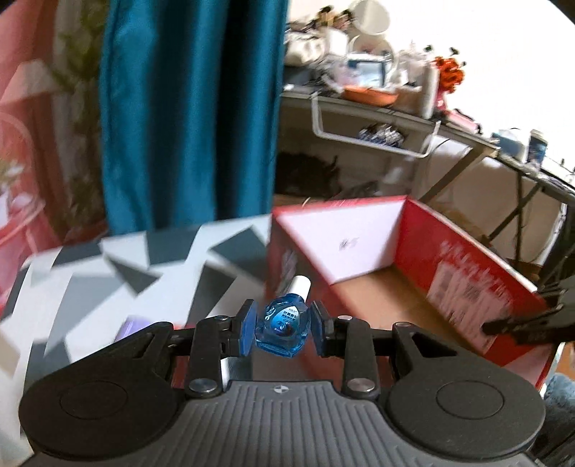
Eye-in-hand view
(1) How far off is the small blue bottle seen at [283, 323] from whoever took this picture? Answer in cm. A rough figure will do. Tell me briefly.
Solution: Looking through the camera, the small blue bottle seen at [283, 323] is about 13 centimetres away.
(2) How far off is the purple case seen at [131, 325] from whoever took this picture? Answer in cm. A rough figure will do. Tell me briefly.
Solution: Looking through the camera, the purple case seen at [131, 325] is about 25 centimetres away.
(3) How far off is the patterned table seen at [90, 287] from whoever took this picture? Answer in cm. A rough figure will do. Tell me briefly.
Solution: Looking through the camera, the patterned table seen at [90, 287] is about 31 centimetres away.
